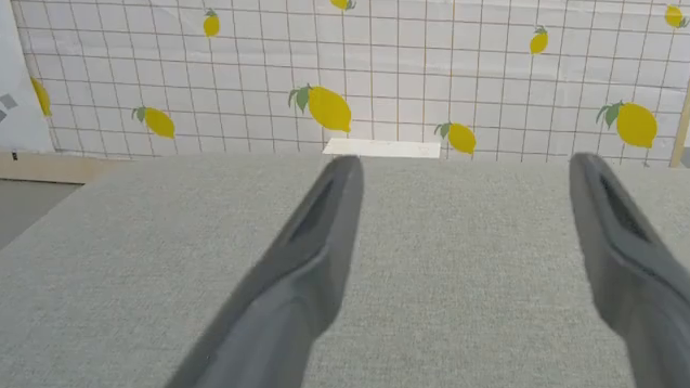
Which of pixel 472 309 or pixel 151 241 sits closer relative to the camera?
pixel 472 309

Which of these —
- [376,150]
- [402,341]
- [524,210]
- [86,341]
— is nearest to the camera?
[402,341]

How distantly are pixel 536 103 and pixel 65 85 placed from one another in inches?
36.27

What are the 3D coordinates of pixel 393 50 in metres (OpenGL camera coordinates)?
(0.088, 0.264, -0.946)

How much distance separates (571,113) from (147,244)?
794mm

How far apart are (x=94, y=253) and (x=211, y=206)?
8.4 centimetres

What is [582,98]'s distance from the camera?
0.918 metres

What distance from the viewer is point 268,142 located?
3.601 ft

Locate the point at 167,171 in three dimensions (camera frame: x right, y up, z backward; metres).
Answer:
(-0.160, 0.023, -0.522)

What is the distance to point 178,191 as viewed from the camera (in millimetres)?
480

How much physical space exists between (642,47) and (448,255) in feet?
2.419

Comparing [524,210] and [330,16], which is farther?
[330,16]

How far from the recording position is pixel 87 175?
1237mm

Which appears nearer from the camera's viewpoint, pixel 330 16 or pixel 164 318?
pixel 164 318

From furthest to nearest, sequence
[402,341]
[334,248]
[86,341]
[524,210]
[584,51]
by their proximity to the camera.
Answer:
[584,51] → [524,210] → [86,341] → [402,341] → [334,248]

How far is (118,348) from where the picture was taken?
1.069ft

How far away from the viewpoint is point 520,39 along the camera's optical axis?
887 millimetres

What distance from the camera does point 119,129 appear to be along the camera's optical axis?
115.7 centimetres

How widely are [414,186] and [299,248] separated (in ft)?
1.204

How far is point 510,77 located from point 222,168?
0.616 m

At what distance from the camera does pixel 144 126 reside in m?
1.142

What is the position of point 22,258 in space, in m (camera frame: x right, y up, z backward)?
(-0.229, -0.044, -0.429)

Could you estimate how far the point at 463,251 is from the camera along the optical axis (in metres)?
0.359
